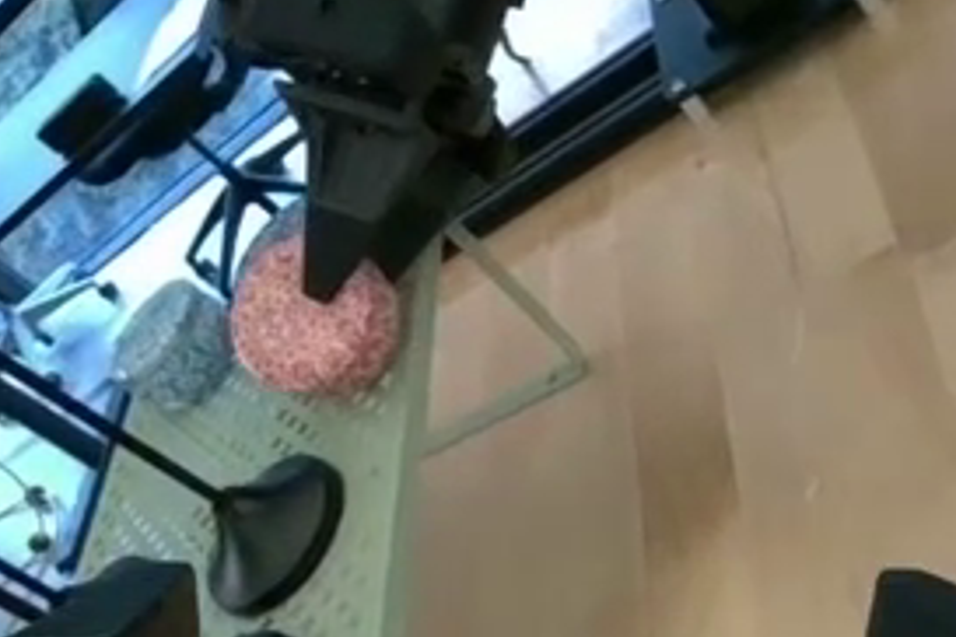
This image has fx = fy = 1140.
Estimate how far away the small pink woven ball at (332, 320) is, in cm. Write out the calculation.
True size ≈ 6.9 cm
Opposite edges: (236, 304), (399, 331)
Size in the image = √((399 − 236)² + (331 − 304)²) = 165 px
Distance = focal length × true size / size in the image = 1140 × 6.9 / 165 = 47.7 cm
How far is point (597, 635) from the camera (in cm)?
49.5
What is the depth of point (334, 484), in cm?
43.4
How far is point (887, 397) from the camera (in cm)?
46.1
